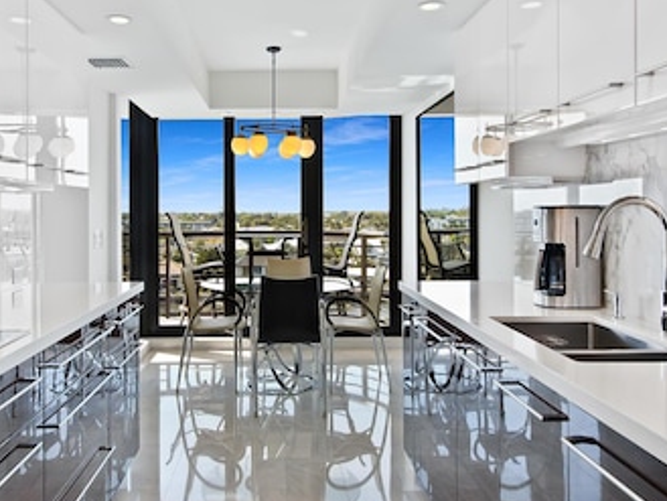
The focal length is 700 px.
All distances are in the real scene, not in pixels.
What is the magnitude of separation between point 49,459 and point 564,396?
1477mm

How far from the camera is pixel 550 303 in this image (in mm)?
2887

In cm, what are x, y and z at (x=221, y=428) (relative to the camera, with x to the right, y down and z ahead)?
(-66, 105, 415)

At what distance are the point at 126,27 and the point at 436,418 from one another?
249 centimetres

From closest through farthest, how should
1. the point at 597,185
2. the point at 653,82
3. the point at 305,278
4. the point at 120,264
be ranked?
the point at 653,82 < the point at 597,185 < the point at 305,278 < the point at 120,264

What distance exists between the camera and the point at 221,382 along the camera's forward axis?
525 cm

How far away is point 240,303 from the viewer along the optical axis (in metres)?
5.76

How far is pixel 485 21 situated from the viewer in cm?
322

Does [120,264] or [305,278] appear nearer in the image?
[305,278]

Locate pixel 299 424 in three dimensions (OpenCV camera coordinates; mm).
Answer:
(-217, 1043, 4280)

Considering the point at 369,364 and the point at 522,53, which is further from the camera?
the point at 369,364

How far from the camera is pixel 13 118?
8.76 ft

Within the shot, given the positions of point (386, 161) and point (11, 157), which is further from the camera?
point (386, 161)

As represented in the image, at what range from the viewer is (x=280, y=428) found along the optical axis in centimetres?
419

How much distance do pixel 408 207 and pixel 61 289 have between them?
4.15m

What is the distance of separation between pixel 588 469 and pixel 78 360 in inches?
65.1

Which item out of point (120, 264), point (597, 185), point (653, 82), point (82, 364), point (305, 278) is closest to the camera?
point (653, 82)

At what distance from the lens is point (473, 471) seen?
235cm

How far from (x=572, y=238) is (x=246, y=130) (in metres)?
4.38

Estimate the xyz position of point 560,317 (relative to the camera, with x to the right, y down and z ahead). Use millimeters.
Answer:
(822, 240, 2674)

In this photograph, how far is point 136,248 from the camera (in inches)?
260

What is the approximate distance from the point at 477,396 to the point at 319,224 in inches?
187

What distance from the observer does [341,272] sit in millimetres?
6957
